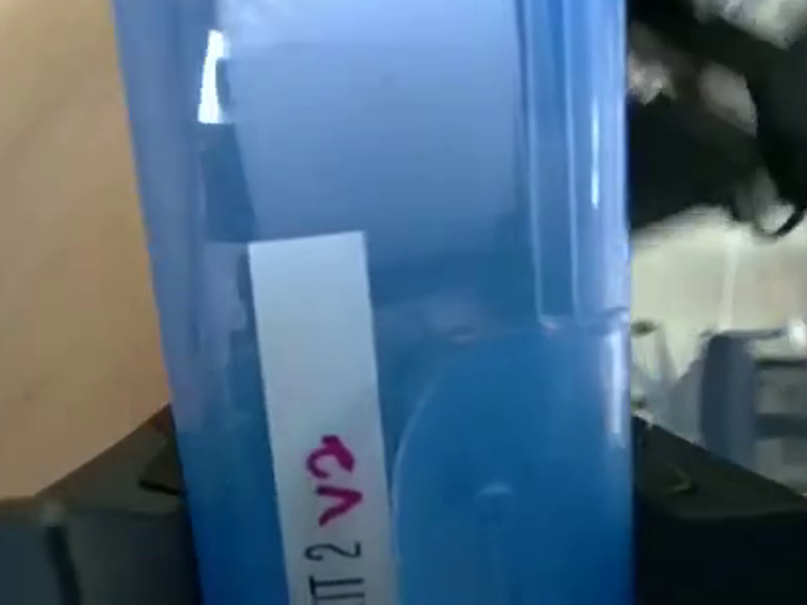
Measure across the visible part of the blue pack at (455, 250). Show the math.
Physical size ≈ 4.3 cm
Opposite edges: (152, 255), (628, 248)
Size in pixels = √((628 − 152)² + (255 − 248)²) = 476 px
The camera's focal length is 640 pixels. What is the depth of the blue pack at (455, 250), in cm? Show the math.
Distance = focal length × physical size / size in pixels = 640 × 4.3 / 476 = 5.8 cm
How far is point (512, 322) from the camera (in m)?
0.06
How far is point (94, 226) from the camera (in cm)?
20.8
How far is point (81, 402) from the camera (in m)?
0.19
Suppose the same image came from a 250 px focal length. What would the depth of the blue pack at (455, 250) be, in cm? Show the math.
Distance = focal length × physical size / size in pixels = 250 × 4.3 / 476 = 2.3 cm
